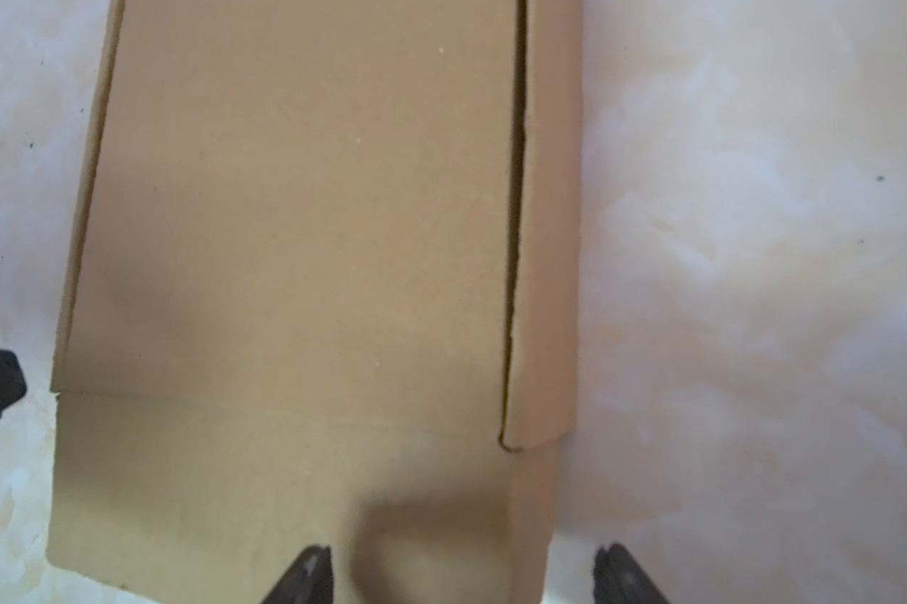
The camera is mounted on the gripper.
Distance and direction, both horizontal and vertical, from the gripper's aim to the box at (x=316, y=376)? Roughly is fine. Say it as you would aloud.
Three centimetres to the left and two centimetres up
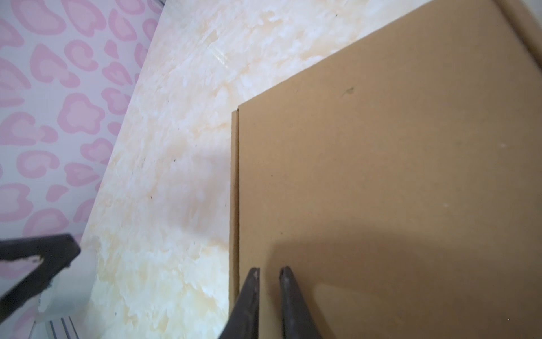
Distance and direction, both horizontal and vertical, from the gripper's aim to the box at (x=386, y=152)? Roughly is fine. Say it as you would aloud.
Six centimetres to the right and five centimetres up
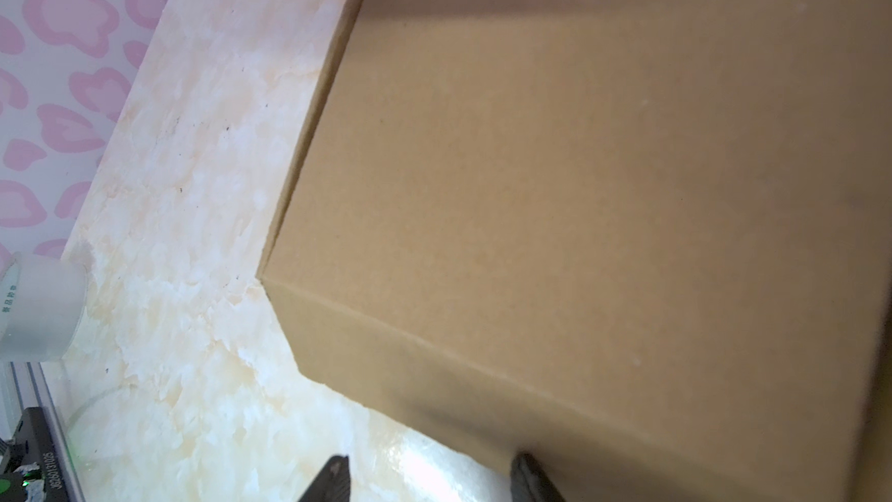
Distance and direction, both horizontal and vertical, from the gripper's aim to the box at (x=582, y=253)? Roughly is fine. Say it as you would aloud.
Four centimetres to the right and six centimetres up
